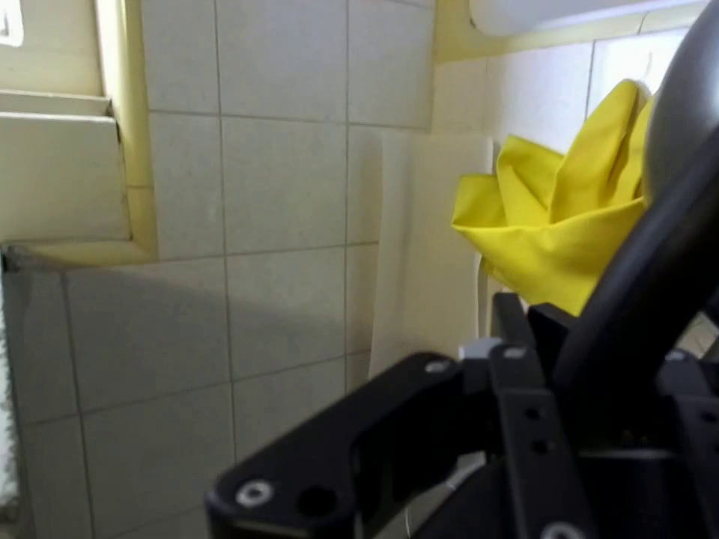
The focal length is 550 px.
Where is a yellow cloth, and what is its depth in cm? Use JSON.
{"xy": [534, 197], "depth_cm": 42.6}
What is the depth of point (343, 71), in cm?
47.2
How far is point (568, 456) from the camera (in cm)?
8.6
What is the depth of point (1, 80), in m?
0.383
